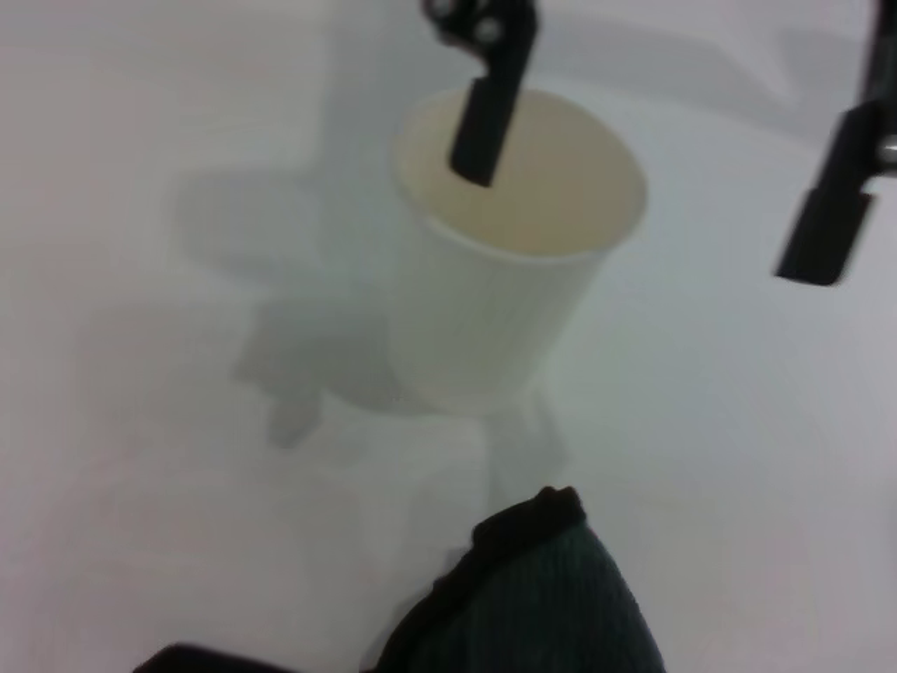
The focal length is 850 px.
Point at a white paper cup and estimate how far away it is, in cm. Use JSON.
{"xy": [496, 265], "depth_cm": 20.8}
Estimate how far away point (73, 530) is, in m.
0.23
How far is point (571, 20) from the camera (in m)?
0.44
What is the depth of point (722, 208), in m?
0.36
